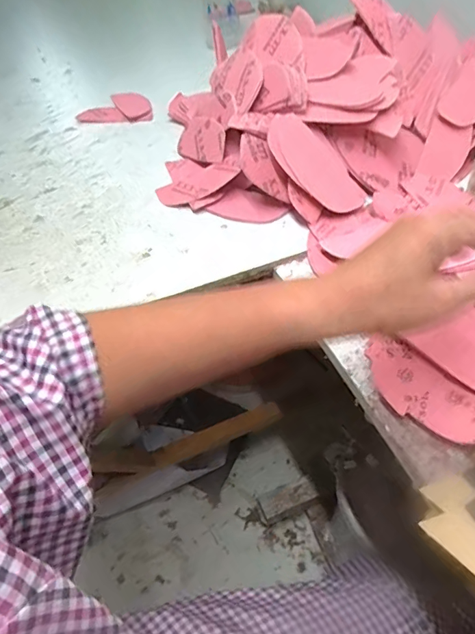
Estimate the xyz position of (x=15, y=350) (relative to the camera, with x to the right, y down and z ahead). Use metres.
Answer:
(-0.142, 0.021, 0.287)

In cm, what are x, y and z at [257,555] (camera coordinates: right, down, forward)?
(4.5, 52.6, 98.9)

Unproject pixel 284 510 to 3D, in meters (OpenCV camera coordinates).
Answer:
(0.099, 0.407, 0.944)

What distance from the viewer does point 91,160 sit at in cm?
71.8

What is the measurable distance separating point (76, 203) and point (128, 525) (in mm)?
755

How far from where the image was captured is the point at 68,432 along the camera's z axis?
26.9 centimetres

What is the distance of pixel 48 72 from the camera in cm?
96.3

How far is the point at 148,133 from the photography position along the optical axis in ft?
2.475

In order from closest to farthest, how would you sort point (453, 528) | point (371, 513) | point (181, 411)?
point (453, 528)
point (371, 513)
point (181, 411)

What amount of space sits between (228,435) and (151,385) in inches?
25.66

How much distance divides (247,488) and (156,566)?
0.260 m

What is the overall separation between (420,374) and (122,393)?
24.9cm

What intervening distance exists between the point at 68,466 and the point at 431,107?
61.5 centimetres

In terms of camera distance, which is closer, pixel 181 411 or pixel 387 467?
pixel 387 467

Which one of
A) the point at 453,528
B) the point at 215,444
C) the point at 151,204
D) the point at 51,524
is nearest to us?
the point at 51,524

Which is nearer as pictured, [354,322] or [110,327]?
[354,322]

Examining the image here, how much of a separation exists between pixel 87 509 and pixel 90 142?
0.650 metres

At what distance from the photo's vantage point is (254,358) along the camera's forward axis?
0.315 meters

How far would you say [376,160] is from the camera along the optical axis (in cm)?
58.1

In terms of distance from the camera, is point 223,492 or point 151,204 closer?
point 151,204

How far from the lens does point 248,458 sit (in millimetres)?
1131

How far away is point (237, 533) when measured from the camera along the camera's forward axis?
3.291 feet

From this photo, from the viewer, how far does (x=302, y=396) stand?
1.123m
